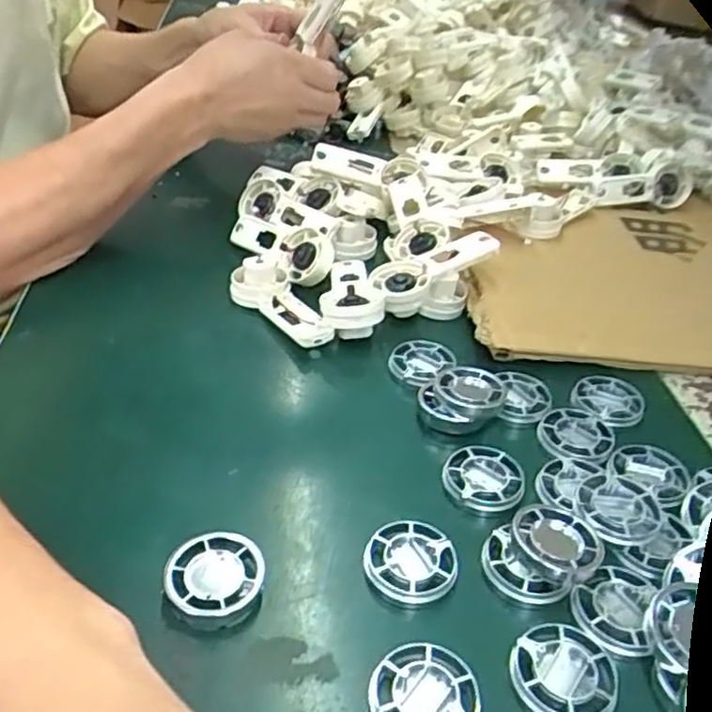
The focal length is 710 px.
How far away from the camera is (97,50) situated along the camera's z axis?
28.86 inches

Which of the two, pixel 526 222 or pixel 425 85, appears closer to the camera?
pixel 526 222

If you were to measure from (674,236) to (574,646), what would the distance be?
0.416 m

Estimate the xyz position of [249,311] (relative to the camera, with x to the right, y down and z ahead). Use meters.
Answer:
(-0.071, -0.030, 0.474)

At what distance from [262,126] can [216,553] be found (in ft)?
1.221

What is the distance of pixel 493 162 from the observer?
1.998ft

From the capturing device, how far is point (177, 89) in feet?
1.730

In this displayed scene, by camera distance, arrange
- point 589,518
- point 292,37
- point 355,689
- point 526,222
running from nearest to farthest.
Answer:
point 355,689
point 589,518
point 526,222
point 292,37

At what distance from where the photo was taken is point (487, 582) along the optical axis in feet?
1.007

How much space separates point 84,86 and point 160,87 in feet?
0.940

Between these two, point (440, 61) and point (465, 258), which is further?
point (440, 61)

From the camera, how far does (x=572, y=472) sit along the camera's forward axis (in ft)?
1.179

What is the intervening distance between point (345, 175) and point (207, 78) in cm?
12.6

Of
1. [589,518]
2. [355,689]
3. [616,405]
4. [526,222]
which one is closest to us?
[355,689]

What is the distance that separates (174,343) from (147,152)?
147mm

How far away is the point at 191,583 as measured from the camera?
0.944 ft

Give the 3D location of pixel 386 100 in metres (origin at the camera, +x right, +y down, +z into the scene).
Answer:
(0.033, -0.273, 0.756)

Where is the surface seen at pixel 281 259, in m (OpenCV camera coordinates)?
(-0.054, -0.069, 0.508)

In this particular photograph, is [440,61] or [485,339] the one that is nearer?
[485,339]

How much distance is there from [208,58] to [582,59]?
1.582 feet

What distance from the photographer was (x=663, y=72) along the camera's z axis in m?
0.737

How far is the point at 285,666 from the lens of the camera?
10.64 inches

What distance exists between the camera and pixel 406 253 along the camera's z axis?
51.1 cm
